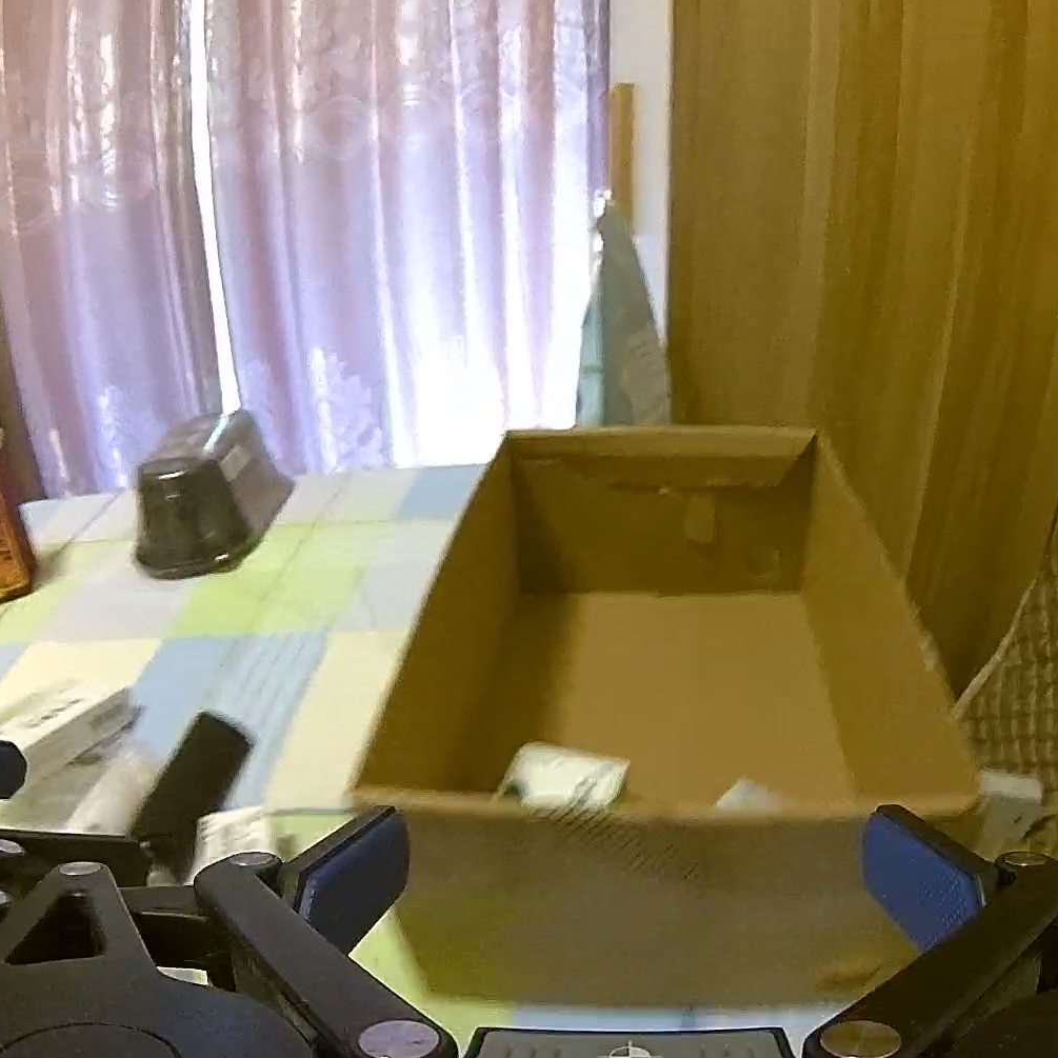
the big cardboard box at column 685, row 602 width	21.3 centimetres
